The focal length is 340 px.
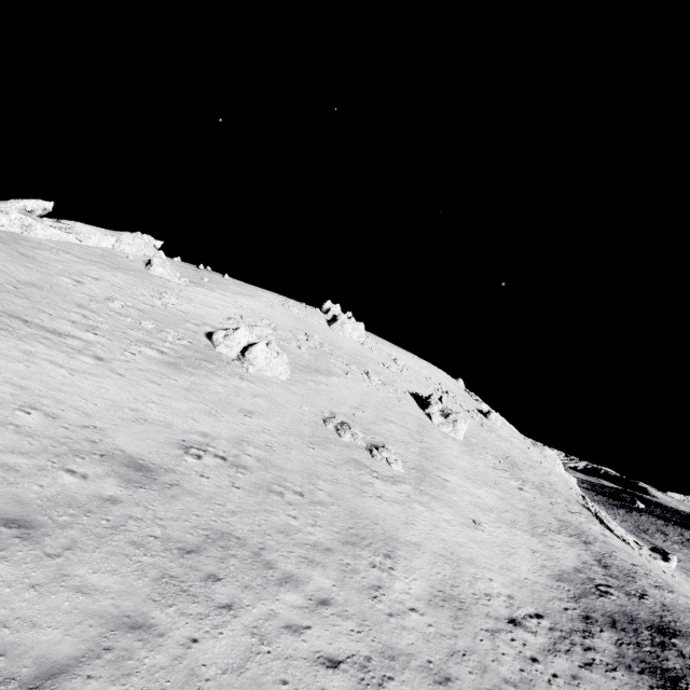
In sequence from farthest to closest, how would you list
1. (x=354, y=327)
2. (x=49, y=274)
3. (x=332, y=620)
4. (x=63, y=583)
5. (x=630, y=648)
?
1. (x=354, y=327)
2. (x=49, y=274)
3. (x=630, y=648)
4. (x=332, y=620)
5. (x=63, y=583)

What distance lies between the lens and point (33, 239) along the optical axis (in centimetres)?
3528

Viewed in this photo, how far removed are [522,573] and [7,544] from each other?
77.8 feet

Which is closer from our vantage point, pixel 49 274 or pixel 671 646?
pixel 671 646

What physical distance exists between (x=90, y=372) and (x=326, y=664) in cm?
1674

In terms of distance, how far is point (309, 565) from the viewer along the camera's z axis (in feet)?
42.0

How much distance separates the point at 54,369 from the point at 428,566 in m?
20.2

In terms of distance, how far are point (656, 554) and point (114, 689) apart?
64421 millimetres

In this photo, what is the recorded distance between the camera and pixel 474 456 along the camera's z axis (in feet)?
124

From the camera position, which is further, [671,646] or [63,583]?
[671,646]

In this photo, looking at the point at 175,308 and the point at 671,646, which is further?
the point at 175,308

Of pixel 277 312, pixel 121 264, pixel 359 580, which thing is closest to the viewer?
pixel 359 580

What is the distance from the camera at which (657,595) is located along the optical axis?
2361cm

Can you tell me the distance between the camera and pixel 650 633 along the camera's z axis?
61.0ft

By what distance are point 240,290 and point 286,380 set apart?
2509cm

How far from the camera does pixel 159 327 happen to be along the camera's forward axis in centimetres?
2766

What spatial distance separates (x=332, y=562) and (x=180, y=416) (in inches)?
406

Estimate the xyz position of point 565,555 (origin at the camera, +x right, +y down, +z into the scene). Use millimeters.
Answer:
(15887, 15188, 24859)

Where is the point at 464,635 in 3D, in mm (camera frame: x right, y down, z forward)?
(4548, 11093, 13172)

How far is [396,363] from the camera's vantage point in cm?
5697

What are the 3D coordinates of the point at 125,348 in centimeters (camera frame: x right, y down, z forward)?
(-1394, 24, 2192)

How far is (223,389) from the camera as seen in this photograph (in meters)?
23.0

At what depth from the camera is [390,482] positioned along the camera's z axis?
74.6 feet
